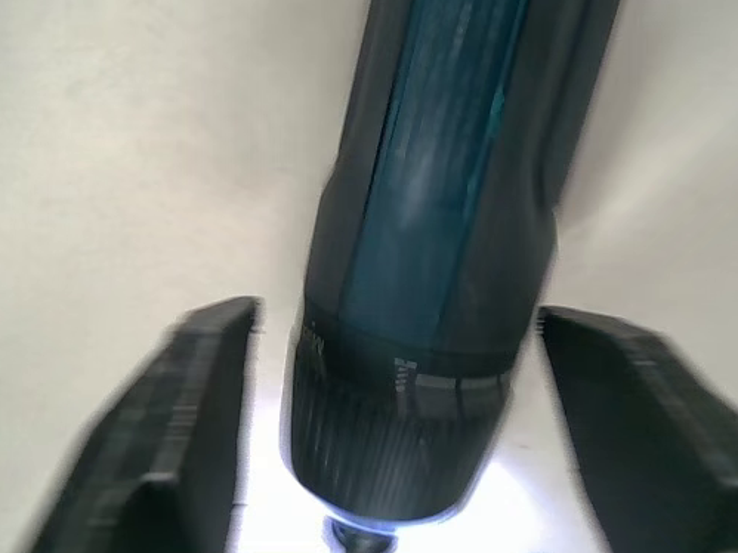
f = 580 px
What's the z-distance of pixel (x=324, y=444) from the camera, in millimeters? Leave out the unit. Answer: 91
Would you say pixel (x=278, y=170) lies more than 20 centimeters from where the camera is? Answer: No
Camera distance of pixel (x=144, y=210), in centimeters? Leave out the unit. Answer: 11.4
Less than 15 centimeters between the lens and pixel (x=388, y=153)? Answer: Yes
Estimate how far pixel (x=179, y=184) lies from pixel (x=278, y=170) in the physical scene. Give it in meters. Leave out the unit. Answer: 0.020
